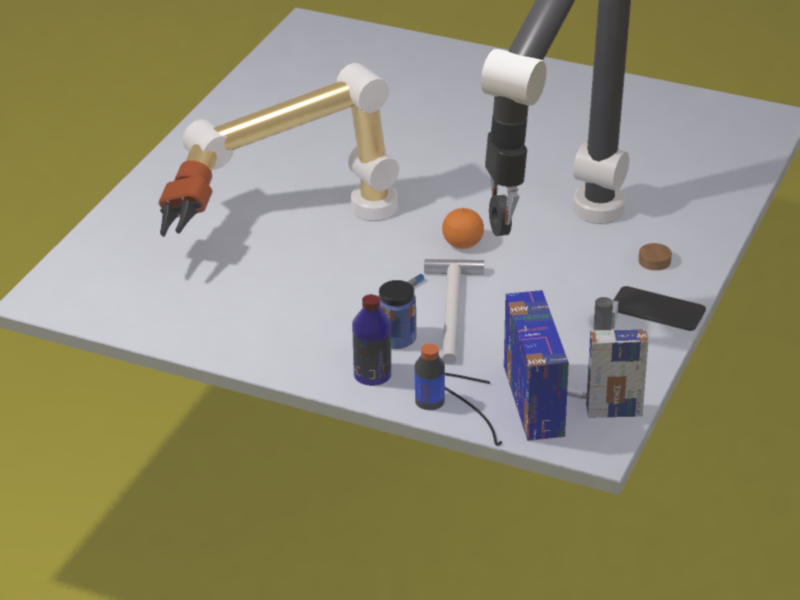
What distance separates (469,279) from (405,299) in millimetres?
261

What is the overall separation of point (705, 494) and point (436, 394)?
110.7 cm

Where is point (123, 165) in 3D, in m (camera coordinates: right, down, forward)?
(-0.735, -0.358, 5.353)

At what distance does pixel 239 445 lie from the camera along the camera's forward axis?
173.73 inches

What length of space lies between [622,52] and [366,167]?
0.525 meters

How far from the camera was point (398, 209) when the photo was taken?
387.7 centimetres

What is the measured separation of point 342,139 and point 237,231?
38.3cm

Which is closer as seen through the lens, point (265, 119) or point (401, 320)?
point (401, 320)

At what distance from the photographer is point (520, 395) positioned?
10.937 ft

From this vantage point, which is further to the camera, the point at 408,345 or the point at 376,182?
the point at 376,182

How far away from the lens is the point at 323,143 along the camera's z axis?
4.077 metres

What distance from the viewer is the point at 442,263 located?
3686 millimetres

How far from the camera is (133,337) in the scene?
11.659 feet

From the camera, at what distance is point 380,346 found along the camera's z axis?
3390 mm

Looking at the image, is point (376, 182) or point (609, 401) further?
point (376, 182)

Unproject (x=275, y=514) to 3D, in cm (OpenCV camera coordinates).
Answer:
(-26.2, 45.1, 422.9)

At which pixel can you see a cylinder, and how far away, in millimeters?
(603, 314), 3498 millimeters

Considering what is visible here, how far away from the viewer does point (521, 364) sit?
3295 millimetres

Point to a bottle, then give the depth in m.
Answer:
[429, 378], 3.340 m
